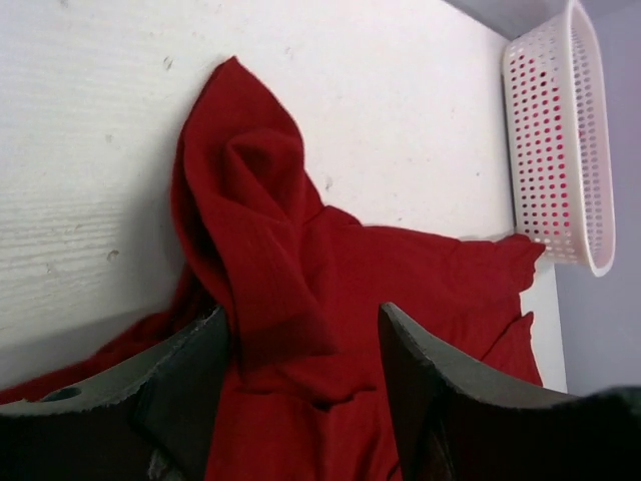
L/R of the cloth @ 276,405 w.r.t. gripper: Left.
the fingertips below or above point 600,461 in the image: Above.
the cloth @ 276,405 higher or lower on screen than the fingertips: Lower.
